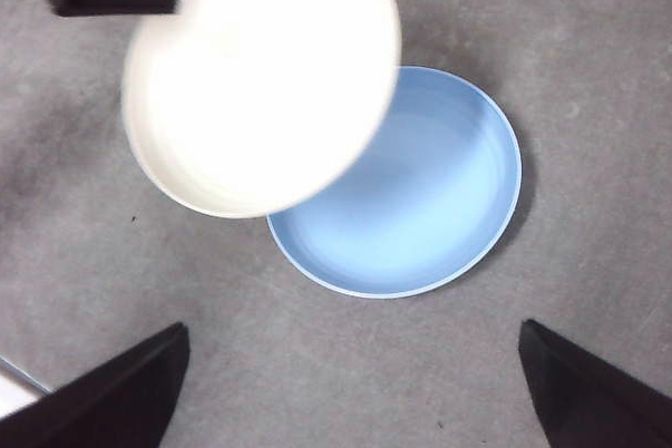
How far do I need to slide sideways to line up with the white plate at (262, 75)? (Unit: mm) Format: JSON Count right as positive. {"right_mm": -62}
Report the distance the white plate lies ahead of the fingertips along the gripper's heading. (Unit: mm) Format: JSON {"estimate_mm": 245}
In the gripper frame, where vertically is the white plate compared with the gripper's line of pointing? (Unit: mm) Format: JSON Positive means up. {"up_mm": 39}
